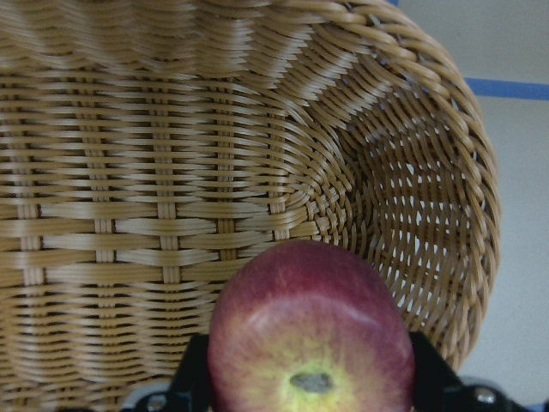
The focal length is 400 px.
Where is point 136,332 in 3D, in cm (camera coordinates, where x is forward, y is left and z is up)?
(21.3, 7.5, -6.8)

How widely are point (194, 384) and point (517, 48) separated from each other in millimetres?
263

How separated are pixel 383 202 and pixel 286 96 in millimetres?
81

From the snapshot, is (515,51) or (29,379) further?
(515,51)

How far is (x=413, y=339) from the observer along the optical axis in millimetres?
141

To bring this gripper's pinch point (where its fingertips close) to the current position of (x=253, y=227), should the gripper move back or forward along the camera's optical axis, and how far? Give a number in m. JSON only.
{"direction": "forward", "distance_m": 0.059}

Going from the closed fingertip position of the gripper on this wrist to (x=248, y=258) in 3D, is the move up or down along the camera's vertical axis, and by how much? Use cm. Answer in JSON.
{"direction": "up", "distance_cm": 2.8}

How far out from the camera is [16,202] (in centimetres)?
18.6

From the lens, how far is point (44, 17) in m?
0.151

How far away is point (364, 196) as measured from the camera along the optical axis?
233mm

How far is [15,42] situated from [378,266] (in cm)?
21.0

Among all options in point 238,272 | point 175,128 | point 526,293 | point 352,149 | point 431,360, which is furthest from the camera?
point 526,293

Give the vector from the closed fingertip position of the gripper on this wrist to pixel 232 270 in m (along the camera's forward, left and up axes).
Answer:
(0.060, 0.036, 0.022)

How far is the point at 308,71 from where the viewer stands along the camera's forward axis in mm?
187

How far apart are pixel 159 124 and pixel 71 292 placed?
0.095 m

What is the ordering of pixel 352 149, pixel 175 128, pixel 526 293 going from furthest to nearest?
pixel 526 293, pixel 352 149, pixel 175 128

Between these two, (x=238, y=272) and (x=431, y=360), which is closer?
(x=431, y=360)

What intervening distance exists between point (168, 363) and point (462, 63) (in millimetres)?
246

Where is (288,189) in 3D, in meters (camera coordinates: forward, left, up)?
(0.219, -0.007, 0.009)

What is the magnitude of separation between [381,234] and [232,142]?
0.335ft

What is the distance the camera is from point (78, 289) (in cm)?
20.0

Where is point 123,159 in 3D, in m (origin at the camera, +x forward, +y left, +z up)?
(0.195, 0.074, 0.023)

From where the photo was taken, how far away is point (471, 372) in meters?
0.300

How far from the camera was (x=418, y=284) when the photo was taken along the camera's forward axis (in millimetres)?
213

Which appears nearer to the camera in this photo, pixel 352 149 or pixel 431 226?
pixel 431 226

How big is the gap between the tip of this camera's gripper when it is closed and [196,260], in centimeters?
8.1

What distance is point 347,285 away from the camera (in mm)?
127
